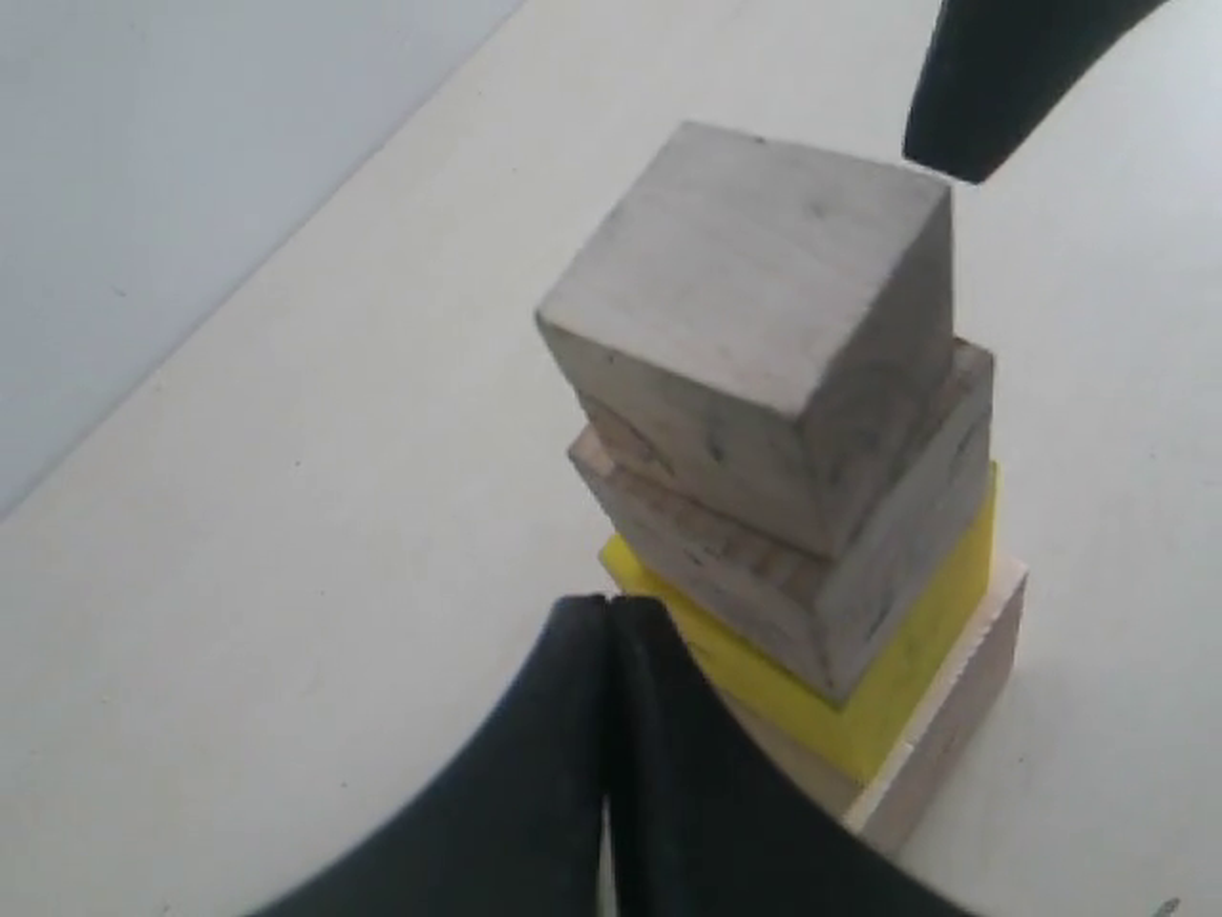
In the real world, how wide is the large pale wood cube at column 749, row 333 (centimetres)? Tell me briefly.
Answer: I'd put it at 5.1 cm.
How far is the large pale wood cube at column 749, row 333 from me, looking through this camera (centimetres)? Tell me briefly.
Answer: 10.9 cm or so.
